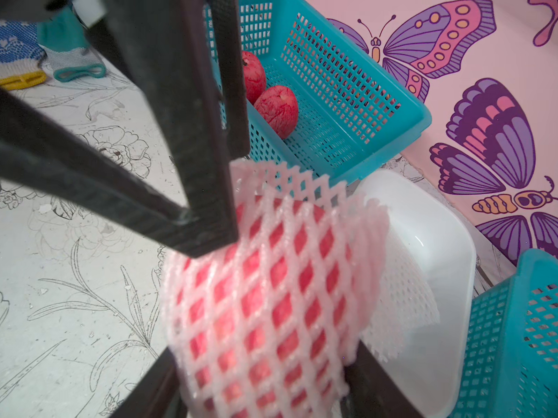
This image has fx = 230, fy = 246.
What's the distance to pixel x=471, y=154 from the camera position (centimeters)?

Pixel x=471, y=154 sits about 41.6 cm away.

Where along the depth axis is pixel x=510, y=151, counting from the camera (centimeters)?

The camera is 38.1 cm from pixel x=510, y=151.

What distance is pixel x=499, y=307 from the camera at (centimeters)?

Estimated at 26.8 cm.

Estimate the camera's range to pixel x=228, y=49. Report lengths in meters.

Approximately 0.094 m.

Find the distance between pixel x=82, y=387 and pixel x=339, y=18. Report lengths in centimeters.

64.4 cm

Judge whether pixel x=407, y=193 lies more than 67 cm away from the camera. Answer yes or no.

no

